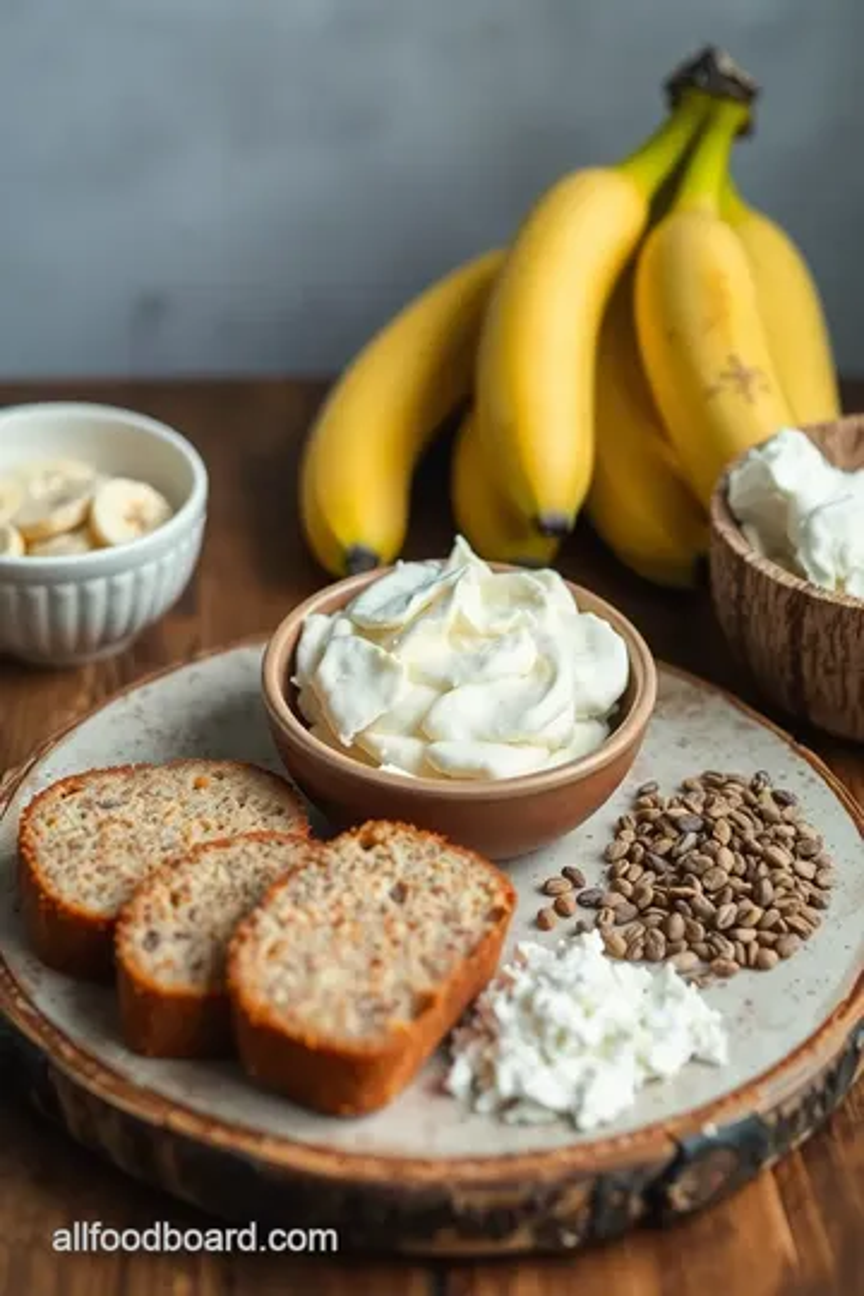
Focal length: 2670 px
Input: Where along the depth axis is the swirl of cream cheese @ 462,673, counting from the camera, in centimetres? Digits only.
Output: 79.7
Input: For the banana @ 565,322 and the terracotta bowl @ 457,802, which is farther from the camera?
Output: banana
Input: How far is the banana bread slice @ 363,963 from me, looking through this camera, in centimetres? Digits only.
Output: 72.0
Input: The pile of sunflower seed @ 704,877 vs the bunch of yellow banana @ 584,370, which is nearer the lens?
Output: pile of sunflower seed
